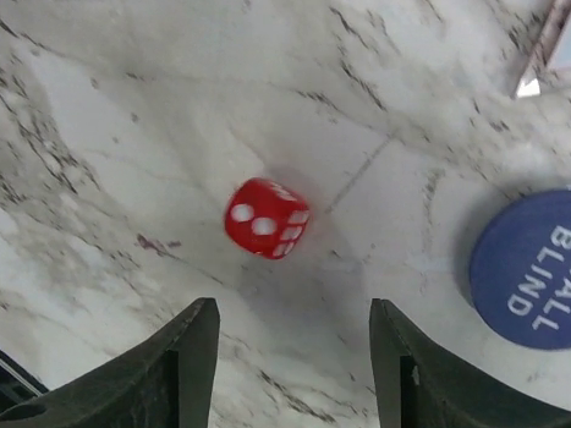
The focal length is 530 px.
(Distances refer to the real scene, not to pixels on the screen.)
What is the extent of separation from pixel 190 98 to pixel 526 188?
98 millimetres

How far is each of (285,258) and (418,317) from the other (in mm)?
45

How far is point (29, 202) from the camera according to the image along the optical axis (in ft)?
0.571

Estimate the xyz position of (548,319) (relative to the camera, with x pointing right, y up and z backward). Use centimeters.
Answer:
(7.4, -3.0, -14.3)

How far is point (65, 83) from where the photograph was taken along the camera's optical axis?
0.160 meters

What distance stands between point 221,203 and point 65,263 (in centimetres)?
5.9

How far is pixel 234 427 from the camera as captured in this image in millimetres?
186

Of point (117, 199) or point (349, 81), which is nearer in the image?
point (349, 81)

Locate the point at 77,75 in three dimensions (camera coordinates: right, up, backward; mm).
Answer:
(-60, 40, -159)

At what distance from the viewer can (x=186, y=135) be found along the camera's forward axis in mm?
158

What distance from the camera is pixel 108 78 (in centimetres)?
15.8

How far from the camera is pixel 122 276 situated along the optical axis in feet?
0.578

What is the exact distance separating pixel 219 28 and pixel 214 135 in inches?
1.14

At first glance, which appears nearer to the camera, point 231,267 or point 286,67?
point 286,67

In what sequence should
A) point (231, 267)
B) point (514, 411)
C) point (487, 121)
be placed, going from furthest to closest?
1. point (231, 267)
2. point (487, 121)
3. point (514, 411)

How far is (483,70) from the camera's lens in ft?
0.455

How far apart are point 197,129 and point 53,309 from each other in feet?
0.275

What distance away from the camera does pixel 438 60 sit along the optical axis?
140 mm

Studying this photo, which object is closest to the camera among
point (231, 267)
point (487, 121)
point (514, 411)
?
point (514, 411)

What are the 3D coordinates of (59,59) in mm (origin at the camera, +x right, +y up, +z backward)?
(-65, 44, -158)

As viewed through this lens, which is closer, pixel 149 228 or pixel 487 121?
pixel 487 121

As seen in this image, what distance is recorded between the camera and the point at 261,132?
0.505 ft

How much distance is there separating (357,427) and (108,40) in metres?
0.145
